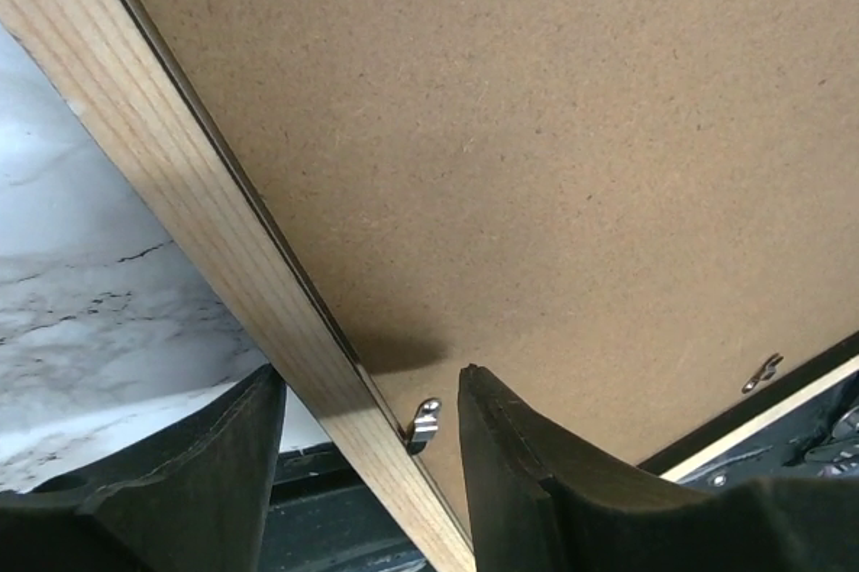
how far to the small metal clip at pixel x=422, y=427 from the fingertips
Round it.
3 centimeters.
